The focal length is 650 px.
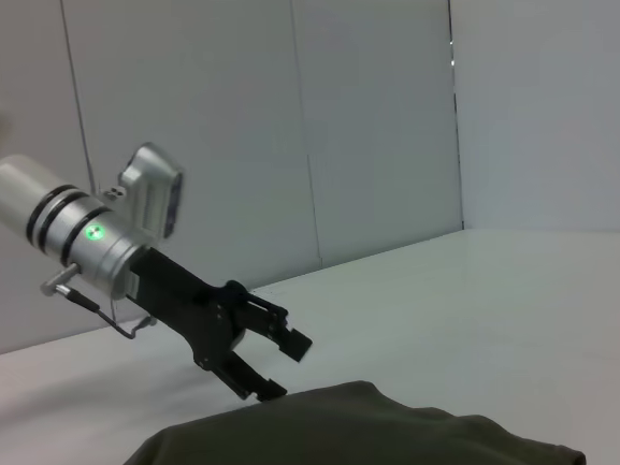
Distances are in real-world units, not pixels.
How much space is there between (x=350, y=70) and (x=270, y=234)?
1.145 ft

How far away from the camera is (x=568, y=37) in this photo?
117.2cm

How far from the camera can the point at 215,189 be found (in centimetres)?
102.9

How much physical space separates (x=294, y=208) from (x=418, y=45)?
17.60 inches

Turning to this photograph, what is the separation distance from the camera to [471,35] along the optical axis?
1330 mm

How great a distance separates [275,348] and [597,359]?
1.087 ft

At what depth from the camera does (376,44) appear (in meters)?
1.242

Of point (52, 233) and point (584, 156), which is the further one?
point (584, 156)

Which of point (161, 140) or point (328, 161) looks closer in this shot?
point (161, 140)

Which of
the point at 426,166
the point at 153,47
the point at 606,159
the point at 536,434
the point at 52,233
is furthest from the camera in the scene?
the point at 426,166

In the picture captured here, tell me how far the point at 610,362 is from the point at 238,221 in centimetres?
63.1

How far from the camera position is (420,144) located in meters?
1.337

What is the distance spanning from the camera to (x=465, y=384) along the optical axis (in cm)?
55.8

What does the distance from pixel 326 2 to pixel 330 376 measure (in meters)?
0.762

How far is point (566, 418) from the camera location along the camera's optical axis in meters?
0.473

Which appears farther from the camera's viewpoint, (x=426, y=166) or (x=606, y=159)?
(x=426, y=166)

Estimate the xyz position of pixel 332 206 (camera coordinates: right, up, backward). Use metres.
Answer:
(0.042, 0.048, -1.195)

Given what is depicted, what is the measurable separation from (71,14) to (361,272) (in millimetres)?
583

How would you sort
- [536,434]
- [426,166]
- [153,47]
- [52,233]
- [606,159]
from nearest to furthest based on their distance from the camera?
[536,434]
[52,233]
[153,47]
[606,159]
[426,166]

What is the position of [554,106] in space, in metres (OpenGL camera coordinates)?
(0.453, 0.233, -1.218)

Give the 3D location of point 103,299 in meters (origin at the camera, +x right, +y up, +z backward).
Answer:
(-0.289, -0.093, -0.914)

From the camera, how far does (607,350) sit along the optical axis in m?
0.602

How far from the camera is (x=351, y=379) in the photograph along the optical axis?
1.980 ft
